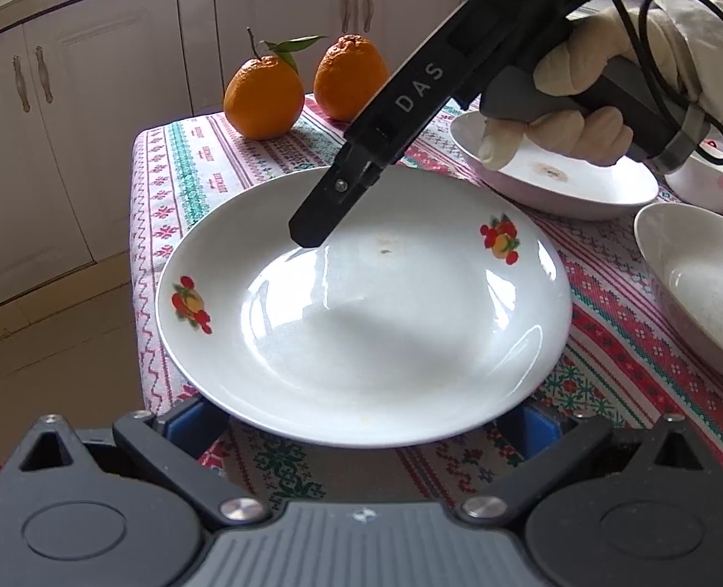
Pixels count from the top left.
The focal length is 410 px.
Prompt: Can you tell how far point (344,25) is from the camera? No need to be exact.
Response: 941 millimetres.

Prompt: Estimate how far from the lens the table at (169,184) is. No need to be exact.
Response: 302 millimetres.

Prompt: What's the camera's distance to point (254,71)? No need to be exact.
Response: 326 millimetres.

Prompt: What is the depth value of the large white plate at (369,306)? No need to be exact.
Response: 189 millimetres.

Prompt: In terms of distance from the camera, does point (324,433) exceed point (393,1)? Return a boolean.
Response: False

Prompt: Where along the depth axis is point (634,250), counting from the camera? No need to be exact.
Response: 243 millimetres.

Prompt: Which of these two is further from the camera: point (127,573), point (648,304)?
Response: Point (648,304).

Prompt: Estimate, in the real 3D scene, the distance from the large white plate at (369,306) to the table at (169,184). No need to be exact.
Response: 216 millimetres.

